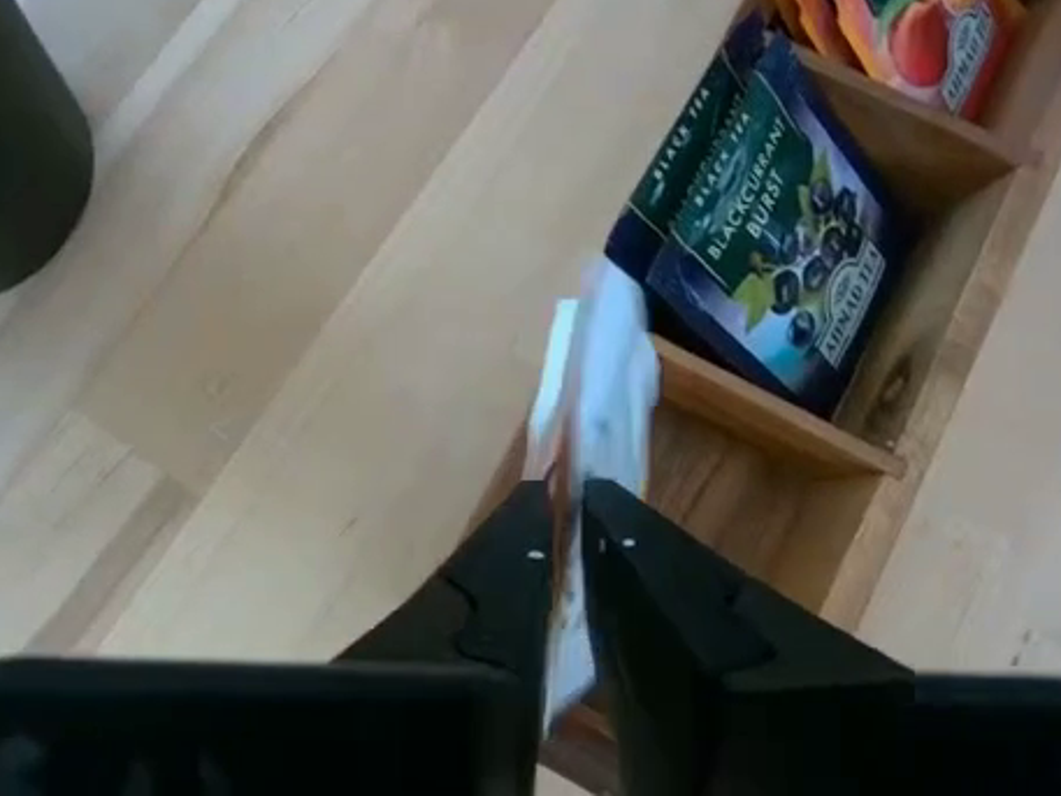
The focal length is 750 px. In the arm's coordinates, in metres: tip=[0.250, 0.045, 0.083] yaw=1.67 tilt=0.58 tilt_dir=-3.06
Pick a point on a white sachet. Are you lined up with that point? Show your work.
White sachet: pixel (590, 414)
Going straight down, the gripper lands at: (511, 537)
Error right in the picture ≈ 0.008 m
Error up in the picture ≈ 0.015 m
Picture right, in the arm's axes = (cos(yaw), sin(yaw)) = (cos(1.67), sin(1.67)) = (-0.099, 0.995)
Picture up, in the arm's axes = (-sin(yaw), cos(yaw)) = (-0.995, -0.099)
Move = error right × picture right + error up × picture up = 0.008 × (-0.099, 0.995) + 0.015 × (-0.995, -0.099) = (-0.016, 0.006) m
Target = tip + move = (0.250, 0.045) + (-0.016, 0.006) = (0.234, 0.051) m
Distance to move = √((-0.016)² + 0.006²) = 0.017 m
Lined up (within 0.02 m)? 0.017 < 0.02, so yes
